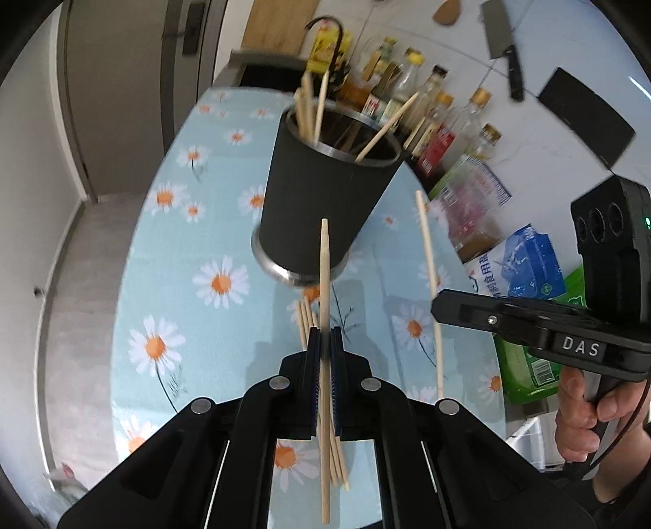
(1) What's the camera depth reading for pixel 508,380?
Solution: 0.279 m
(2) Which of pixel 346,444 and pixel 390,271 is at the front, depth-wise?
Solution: pixel 346,444
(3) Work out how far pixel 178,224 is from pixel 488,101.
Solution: 0.573 m
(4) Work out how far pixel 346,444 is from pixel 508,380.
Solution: 0.265 m
